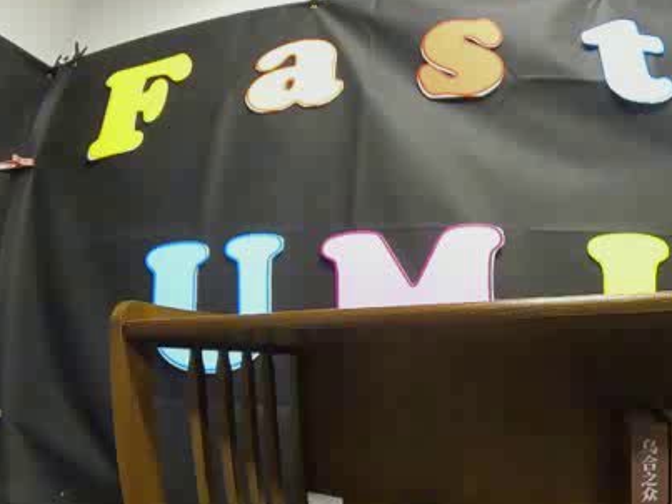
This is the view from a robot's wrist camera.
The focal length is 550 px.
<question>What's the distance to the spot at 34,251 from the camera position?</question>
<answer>About 129.9 cm.</answer>
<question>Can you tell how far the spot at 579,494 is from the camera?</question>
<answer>Roughly 54.1 cm from the viewpoint.</answer>
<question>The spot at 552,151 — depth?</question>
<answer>104.8 cm or so.</answer>
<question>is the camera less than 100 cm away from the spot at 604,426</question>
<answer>yep</answer>
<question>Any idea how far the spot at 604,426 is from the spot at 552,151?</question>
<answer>About 70.1 cm, straight-line.</answer>
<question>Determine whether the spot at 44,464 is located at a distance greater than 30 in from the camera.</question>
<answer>yep</answer>
